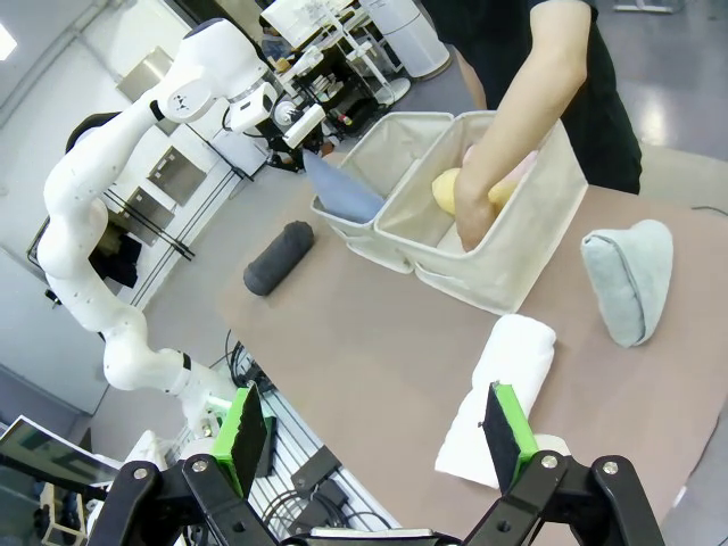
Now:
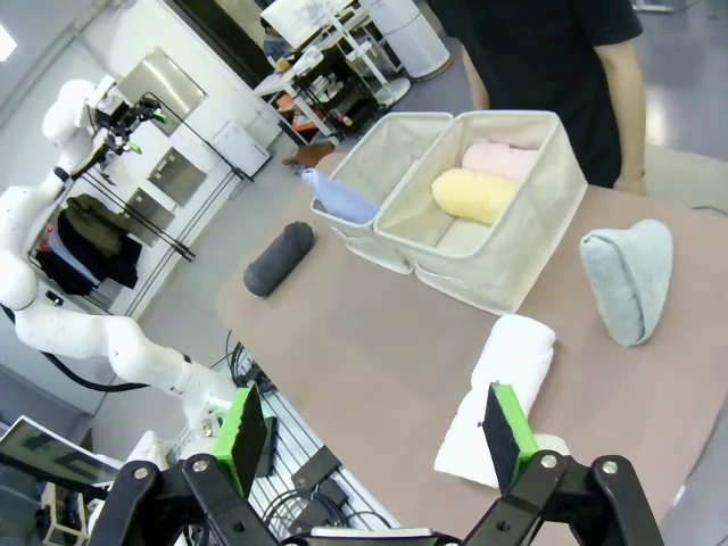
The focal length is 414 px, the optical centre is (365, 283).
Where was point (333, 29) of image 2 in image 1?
[334, 28]
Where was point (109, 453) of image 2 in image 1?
[108, 453]
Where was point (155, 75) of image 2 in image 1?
[155, 74]
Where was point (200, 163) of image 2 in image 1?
[200, 162]
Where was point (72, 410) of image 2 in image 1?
[71, 409]
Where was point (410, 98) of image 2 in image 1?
[410, 98]
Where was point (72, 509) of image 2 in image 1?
[71, 508]
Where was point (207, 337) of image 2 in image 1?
[206, 336]
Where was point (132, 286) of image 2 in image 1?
[132, 285]
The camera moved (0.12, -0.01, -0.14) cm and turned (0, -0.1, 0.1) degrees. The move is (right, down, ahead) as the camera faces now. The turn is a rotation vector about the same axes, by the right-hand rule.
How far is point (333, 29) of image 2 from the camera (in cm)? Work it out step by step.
Same point in image 1: (334, 28)
Lens distortion: too large to triangulate
Estimated depth: about 288.3 cm
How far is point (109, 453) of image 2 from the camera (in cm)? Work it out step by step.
Same point in image 1: (108, 453)
Lens distortion: too large to triangulate
Estimated depth: about 309.8 cm
